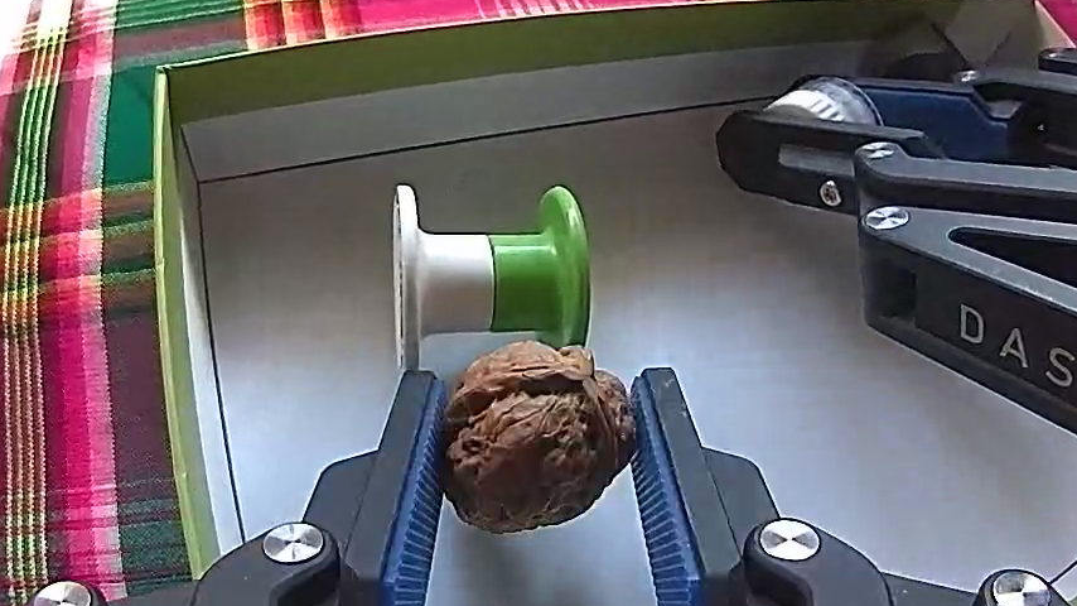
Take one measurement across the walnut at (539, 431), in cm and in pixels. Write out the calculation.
Real size ~ 2.7 cm
Opposite edges: (539, 342), (539, 527)
Size in pixels = 527 - 342 = 185 px
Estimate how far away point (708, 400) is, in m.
0.146
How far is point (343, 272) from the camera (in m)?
0.150
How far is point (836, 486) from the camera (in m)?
0.139
